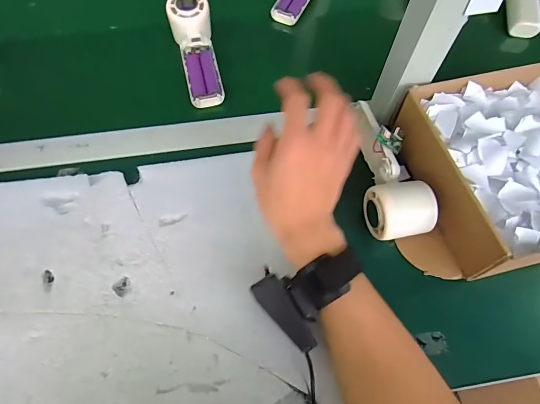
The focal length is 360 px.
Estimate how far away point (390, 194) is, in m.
0.364
